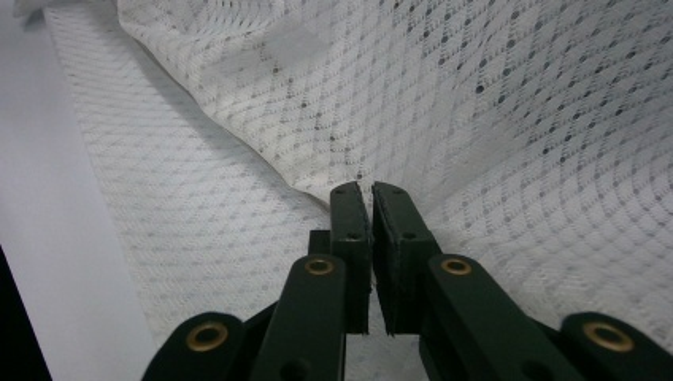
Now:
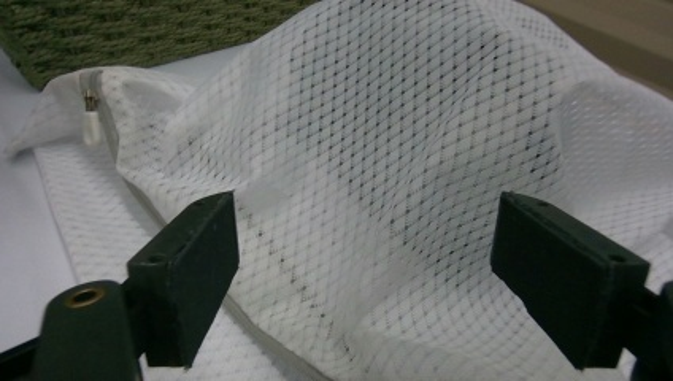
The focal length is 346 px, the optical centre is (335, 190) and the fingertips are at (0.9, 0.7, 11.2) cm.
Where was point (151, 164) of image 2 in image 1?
[163, 18]
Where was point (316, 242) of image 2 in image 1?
[362, 106]
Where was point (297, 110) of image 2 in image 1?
out of view
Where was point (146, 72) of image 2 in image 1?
out of view
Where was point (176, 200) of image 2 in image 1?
[189, 58]
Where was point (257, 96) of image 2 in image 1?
out of view
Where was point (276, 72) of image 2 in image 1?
out of view
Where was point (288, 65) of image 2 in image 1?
out of view
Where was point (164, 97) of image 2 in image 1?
out of view
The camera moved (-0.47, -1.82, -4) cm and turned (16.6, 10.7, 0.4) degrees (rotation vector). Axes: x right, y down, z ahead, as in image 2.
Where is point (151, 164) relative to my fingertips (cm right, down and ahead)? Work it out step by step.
In image 1: (163, 18)
Lens distortion: small
With the camera's turn undone = (163, 18) rotated by (-16.6, -10.7, -0.4) degrees = (95, 120)
Shift in x = 95 - 151 = -56 px
Pixels from centre = 95 - 335 = -240 px
Depth = (focal length * move right - pixels from centre * move ahead) / shift = (346 * (-0.47) - (-240) * (-4)) / (-56) = (-162.62 - 960) / (-56) = -1122.62 / (-56) = 20.0 cm
Right of the camera = (x - centre x) * depth / focal length = (151 - 335) * 20.0 / 346 = -10.6 cm
Down from the camera = (y - centre y) * depth / focal length = (164 - 190) * 20.0 / 346 = -1.5 cm
From the fingertips = (right, down, depth) - fingertips = (-10.6, -1.5, 20.0) - (0.9, 0.7, 11.2) = (-11.5, -2.2, 8.8) cm
Would the fingertips close on that exact spot? no
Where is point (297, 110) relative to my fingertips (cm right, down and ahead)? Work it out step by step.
In image 1: out of view, so can't triangulate
Depth by eye: about 18.0 cm
Right of the camera = (x - centre x) * depth / focal length = (297 - 335) * 18.0 / 346 = -2.0 cm
Down from the camera = (y - centre y) * depth / focal length = (110 - 190) * 18.0 / 346 = -4.2 cm
From the fingertips = (right, down, depth) - fingertips = (-2.0, -4.2, 18.0) - (0.9, 0.7, 11.2) = (-2.9, -4.9, 6.8) cm
Would the fingertips close on that exact spot? no
